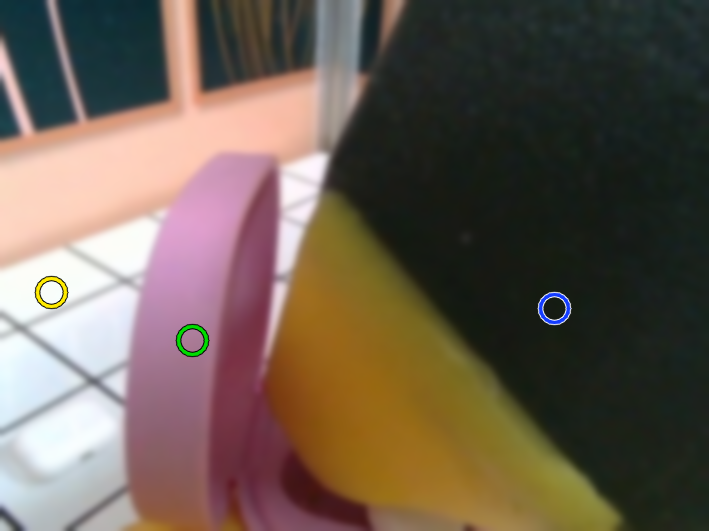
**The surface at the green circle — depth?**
5.6 cm from the camera.

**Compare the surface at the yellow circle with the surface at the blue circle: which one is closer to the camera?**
Closer: the surface at the blue circle

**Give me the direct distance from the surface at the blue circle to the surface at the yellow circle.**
58.4 cm or so.

